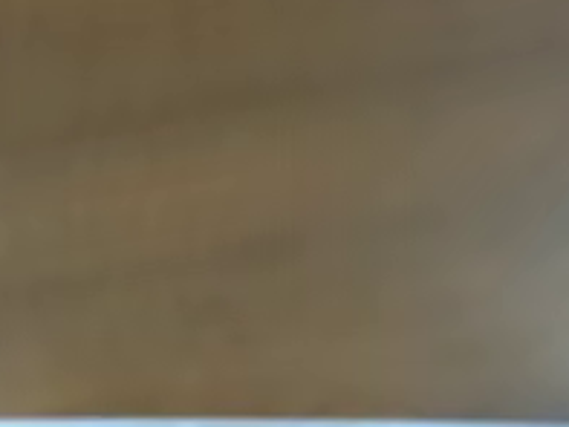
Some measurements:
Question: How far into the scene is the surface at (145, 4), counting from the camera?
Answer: About 281 mm.

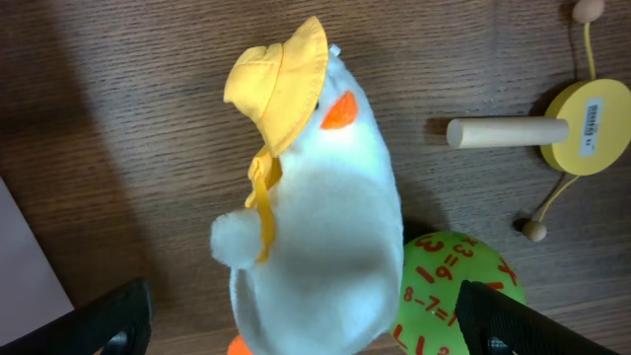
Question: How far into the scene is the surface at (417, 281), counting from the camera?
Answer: About 137 mm.

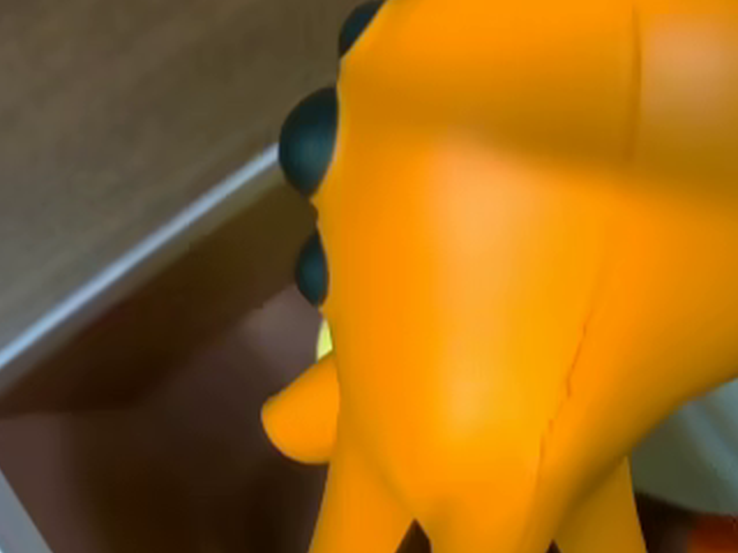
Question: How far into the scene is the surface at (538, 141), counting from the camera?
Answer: About 74 mm.

